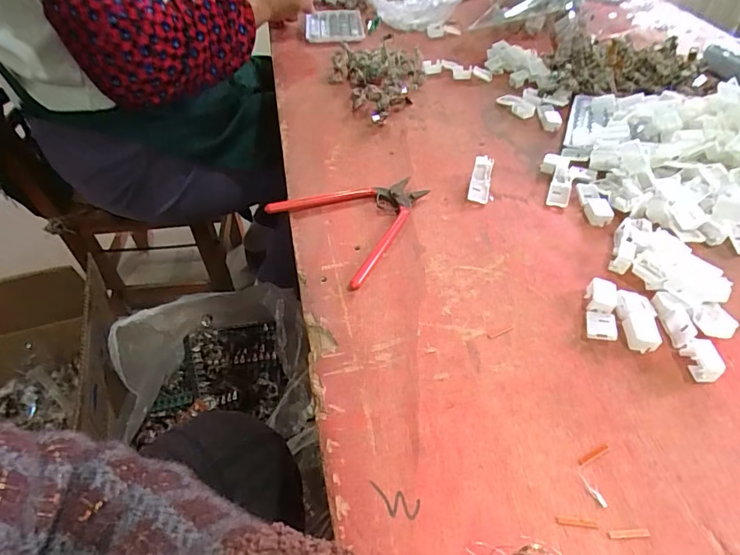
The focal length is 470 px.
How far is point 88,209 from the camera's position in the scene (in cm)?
90.0

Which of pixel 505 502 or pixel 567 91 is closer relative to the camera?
pixel 505 502

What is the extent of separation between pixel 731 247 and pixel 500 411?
0.278 meters

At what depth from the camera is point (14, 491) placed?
0.222 metres

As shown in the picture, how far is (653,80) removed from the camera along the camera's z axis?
62.2 centimetres

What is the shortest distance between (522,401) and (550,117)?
41.1 cm

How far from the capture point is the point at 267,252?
114.7 cm

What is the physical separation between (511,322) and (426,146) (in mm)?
267

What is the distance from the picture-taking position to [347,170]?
511mm

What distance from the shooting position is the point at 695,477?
0.897 feet

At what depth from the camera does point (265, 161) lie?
831 millimetres

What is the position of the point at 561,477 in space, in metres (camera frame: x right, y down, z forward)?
(0.112, 0.117, 0.275)

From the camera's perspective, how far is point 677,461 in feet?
0.919

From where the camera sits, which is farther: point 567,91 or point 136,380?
point 136,380

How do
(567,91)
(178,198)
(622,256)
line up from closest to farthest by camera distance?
(622,256)
(567,91)
(178,198)

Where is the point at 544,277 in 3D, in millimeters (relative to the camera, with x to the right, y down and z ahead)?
(146, 0, 390)

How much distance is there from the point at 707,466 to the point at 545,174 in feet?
1.022

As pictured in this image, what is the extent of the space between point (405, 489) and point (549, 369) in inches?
5.22

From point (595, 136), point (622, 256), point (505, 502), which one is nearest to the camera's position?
point (505, 502)

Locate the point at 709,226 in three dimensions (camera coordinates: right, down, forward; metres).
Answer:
(0.297, -0.044, 0.410)

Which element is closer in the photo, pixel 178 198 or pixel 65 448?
pixel 65 448

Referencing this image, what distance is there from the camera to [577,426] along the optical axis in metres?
0.297

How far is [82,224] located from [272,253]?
1.320 ft
